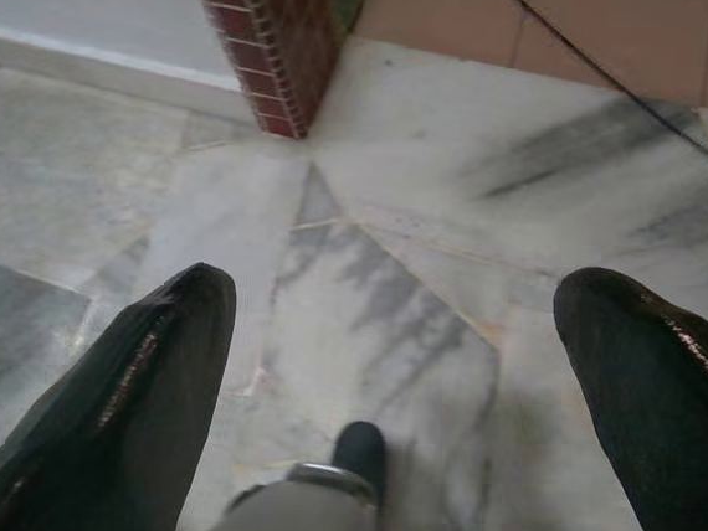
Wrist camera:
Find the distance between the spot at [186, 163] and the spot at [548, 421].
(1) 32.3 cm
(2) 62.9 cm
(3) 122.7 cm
(2)
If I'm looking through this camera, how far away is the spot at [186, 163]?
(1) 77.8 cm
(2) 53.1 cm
(1)
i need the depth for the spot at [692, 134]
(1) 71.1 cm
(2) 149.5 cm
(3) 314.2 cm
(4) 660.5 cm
(1)
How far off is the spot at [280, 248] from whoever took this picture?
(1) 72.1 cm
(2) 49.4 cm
(1)
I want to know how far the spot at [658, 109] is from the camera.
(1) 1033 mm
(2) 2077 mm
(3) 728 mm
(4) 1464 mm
(3)
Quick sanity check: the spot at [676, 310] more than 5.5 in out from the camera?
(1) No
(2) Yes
(1)
